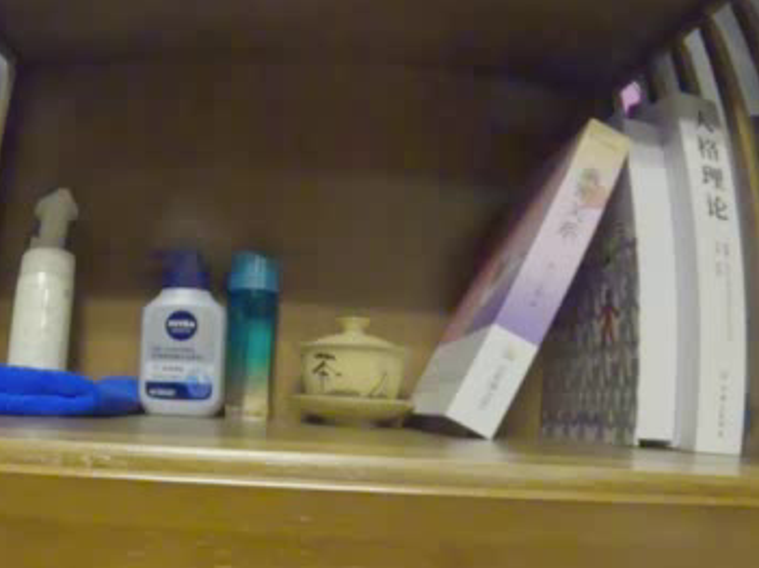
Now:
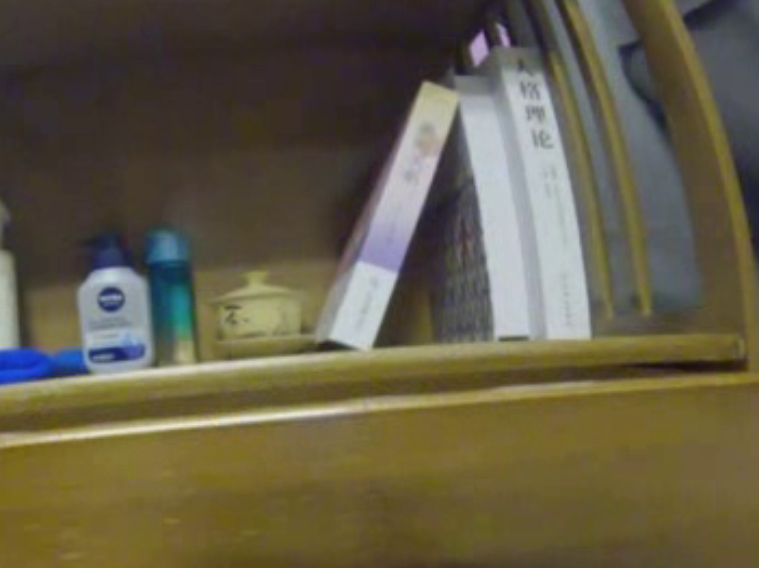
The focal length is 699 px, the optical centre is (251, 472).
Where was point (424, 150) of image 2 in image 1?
[587, 200]
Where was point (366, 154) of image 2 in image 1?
[498, 197]
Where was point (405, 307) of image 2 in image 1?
[528, 386]
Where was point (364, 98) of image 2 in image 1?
[495, 132]
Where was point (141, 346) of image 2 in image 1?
[208, 386]
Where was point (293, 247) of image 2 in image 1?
[393, 293]
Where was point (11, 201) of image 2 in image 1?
[82, 196]
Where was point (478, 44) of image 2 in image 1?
[633, 89]
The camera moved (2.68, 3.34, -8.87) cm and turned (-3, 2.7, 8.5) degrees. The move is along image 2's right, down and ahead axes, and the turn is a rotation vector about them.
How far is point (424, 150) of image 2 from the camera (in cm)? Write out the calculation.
In image 1: (587, 200)
Lens distortion: too large to triangulate
Depth by eye ~ 42.8 cm
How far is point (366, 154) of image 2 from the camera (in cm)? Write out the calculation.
In image 1: (498, 197)
Lens distortion: too large to triangulate
Depth by eye ~ 58.5 cm
